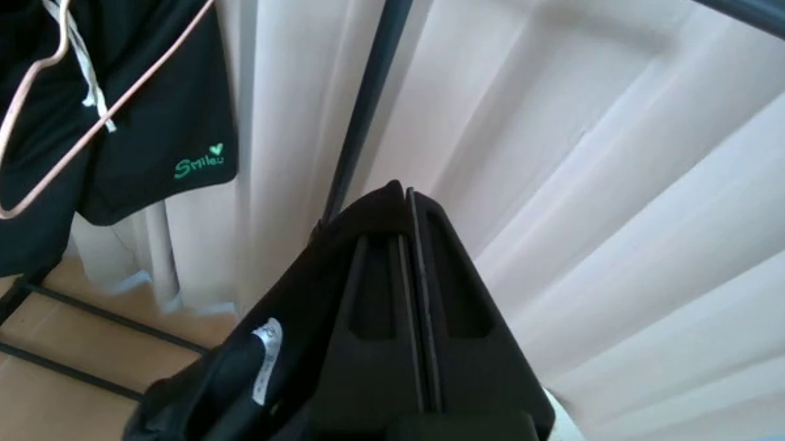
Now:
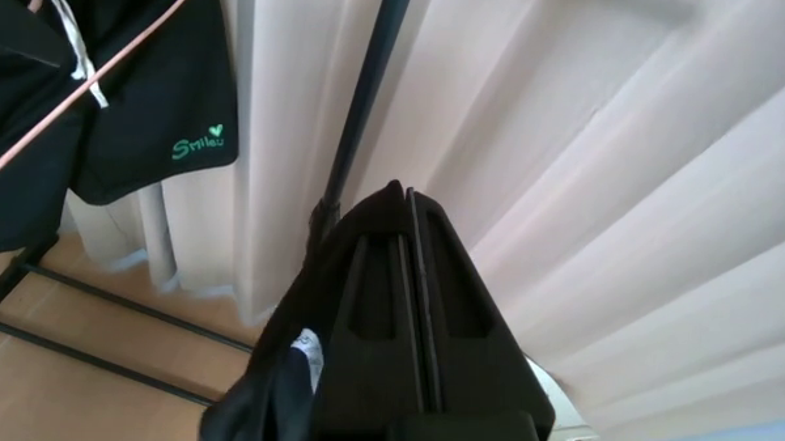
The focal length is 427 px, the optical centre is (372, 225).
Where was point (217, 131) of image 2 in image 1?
[218, 150]
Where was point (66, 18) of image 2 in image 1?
[78, 49]
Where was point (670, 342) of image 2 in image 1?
[668, 355]
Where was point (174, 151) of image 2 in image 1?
[177, 170]
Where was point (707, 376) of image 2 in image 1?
[706, 389]
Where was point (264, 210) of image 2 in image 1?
[266, 228]
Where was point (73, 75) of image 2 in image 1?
[84, 102]
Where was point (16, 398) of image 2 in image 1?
[16, 419]
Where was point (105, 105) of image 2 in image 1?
[113, 129]
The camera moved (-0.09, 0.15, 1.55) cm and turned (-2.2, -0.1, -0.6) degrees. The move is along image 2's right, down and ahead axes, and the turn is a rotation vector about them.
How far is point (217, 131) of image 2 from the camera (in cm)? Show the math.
In image 1: (218, 150)
Lens distortion: small
Without the rotation = (218, 150) rotated by (2.2, 0.1, 0.6) degrees = (219, 131)
Parallax in x = 219 − 217 = 2 px, too small to triangulate
Estimated depth ≈ 68.6 cm
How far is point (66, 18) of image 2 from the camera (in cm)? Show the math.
In image 1: (78, 49)
Lens distortion: small
Without the rotation = (78, 49) rotated by (2.2, 0.1, 0.6) degrees = (76, 27)
Parallax in x = 76 − 66 = 10 px
Pixels from centre = 76 − 372 = -296 px
Depth = (focal length × move right − pixels from centre × move ahead) ÷ parallax = (427 × (-0.09) − (-296) × 1.55) ÷ 10 = (-38.43 − (-458.8)) ÷ 10 = 420.37 ÷ 10 = 42.0 cm
